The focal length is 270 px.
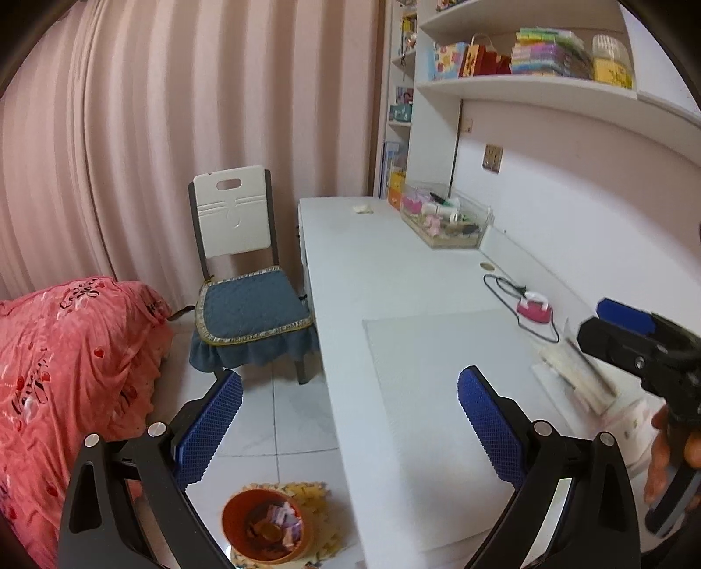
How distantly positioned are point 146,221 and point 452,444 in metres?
1.587

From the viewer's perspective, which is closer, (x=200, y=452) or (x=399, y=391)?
(x=200, y=452)

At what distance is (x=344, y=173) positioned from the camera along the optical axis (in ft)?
4.054

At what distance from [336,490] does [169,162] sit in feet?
5.323

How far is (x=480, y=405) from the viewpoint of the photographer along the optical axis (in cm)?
8.8

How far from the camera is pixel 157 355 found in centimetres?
106.9

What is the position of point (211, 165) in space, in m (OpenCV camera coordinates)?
(-0.657, -0.655, 1.056)

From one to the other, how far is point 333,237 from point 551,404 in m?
0.734

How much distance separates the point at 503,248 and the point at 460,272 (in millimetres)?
186

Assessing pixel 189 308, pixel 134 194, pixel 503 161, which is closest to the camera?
pixel 503 161

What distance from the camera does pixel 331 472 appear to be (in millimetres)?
876

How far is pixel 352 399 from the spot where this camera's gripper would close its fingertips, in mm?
273

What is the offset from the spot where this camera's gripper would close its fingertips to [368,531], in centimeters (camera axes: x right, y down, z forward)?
(2.3, 23.0, 9.6)

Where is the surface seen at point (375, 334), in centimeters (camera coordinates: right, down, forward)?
(5.0, 6.1, 49.2)

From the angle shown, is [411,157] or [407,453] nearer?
[407,453]

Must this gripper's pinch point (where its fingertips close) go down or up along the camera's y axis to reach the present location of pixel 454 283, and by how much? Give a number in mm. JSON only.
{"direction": "up", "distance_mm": 80}

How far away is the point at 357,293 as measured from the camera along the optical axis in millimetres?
594

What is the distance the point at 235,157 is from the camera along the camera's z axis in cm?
107.4

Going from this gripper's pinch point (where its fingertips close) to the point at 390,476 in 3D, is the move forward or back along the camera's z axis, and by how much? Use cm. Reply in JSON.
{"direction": "forward", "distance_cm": 15.4}

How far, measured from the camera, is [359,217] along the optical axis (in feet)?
3.248

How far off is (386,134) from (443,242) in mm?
634

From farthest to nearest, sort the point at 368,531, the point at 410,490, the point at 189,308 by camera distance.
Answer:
the point at 189,308, the point at 410,490, the point at 368,531

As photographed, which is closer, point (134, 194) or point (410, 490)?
point (410, 490)

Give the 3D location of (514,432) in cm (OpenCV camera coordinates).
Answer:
(5.2, 4.1, 6.5)

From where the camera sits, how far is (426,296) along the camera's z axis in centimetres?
60.0

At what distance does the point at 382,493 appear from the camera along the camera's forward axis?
0.871ft

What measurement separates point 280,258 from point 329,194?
440 millimetres
